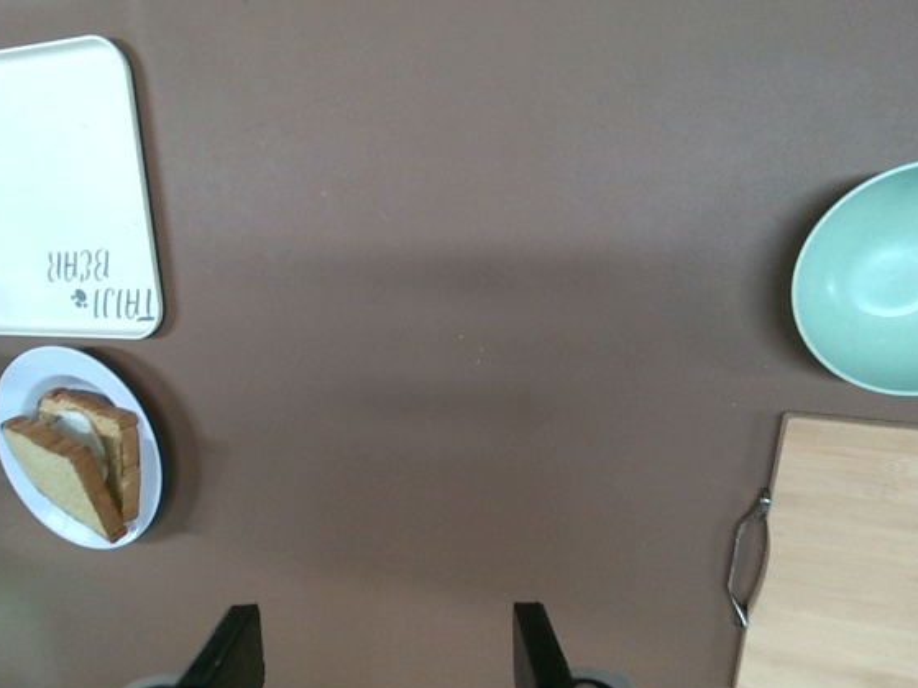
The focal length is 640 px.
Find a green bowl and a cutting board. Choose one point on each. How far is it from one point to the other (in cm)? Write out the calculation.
Green bowl: at (879, 276), depth: about 39.8 cm
Cutting board: at (862, 557), depth: about 44.3 cm
Offset across the image: about 19.0 cm
Depth offset = 44.3 - 39.8 = 4.5 cm
Total distance = sqrt(offset across the image^2 + depth offset^2) = sqrt(19.0^2 + 4.5^2) = 19.5 cm
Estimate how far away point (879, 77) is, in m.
0.38
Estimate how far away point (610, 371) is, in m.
0.48
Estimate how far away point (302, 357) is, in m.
0.57
